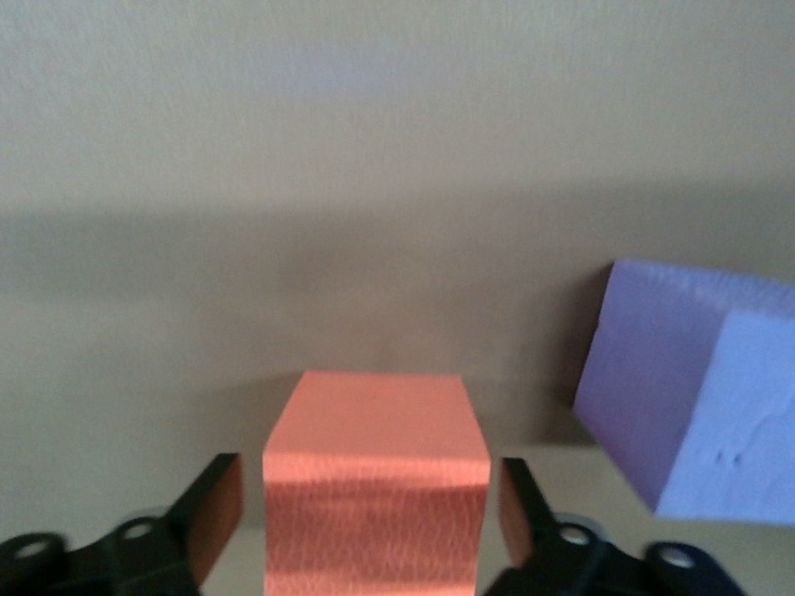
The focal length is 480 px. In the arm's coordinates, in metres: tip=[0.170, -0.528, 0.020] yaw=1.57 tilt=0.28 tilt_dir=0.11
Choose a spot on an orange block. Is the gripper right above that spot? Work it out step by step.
Orange block: pixel (372, 497)
Spot straight below the gripper: (371, 485)
Gap right in the picture ≈ 0.002 m
Gap up in the picture ≈ 0.027 m (measured in the arm's xy plane; from this camera angle, the point appears below the landing spot)
Picture right, in the arm's axes = (cos(yaw), sin(yaw)) = (cos(1.57), sin(1.57)) = (0.001, 1.000)
Picture up, in the arm's axes = (-sin(yaw), cos(yaw)) = (-1.000, 0.001)
Move = gap right * picture right + gap up * picture up = 0.002 * (0.001, 1.000) + 0.027 * (-1.000, 0.001) = (-0.027, 0.002) m
Target = tip + move = (0.170, -0.528) + (-0.027, 0.002) = (0.143, -0.526) m
Length of the move = sqrt((-0.027)^2 + 0.002^2) = 0.027 m
Lined up (within 0.02 m)? 0.027 >= 0.02, so no
